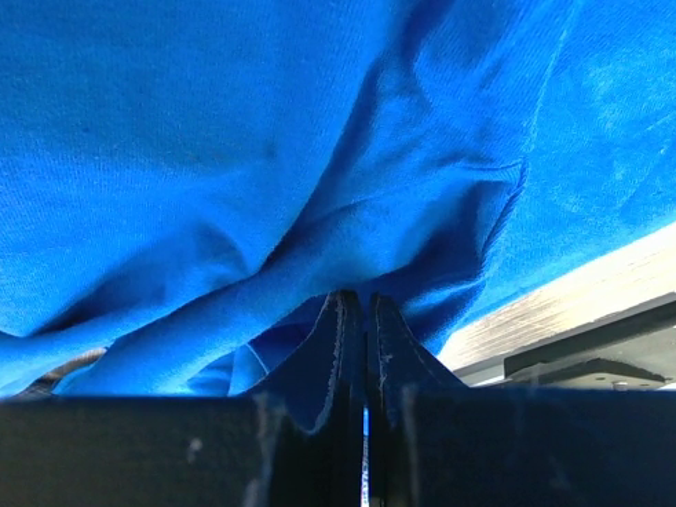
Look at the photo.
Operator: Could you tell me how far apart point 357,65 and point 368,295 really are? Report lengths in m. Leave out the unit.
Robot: 0.073
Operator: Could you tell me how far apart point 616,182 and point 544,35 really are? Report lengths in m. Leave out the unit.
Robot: 0.058
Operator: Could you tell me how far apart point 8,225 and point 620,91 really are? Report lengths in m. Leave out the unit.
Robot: 0.141
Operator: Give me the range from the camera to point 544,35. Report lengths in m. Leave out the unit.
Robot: 0.097
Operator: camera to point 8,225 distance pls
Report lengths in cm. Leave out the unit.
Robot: 12.9
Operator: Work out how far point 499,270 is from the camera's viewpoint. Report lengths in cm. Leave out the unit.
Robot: 18.4
